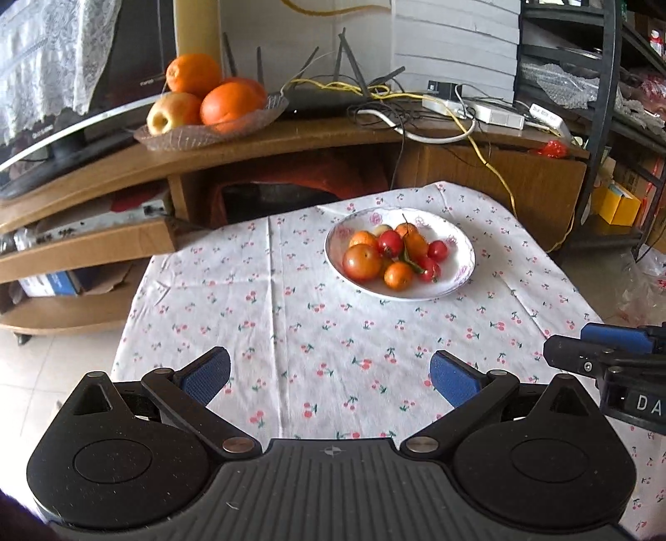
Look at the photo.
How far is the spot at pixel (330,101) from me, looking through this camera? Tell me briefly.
About 50.0 cm from the camera.
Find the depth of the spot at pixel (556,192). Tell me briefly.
Around 53.9 cm.
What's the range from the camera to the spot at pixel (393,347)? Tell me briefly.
Around 30.1 cm.
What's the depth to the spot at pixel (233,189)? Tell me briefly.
Roughly 49.3 cm.
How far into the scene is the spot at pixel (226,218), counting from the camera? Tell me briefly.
I'd say 50.2 cm.
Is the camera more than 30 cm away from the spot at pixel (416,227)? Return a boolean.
True
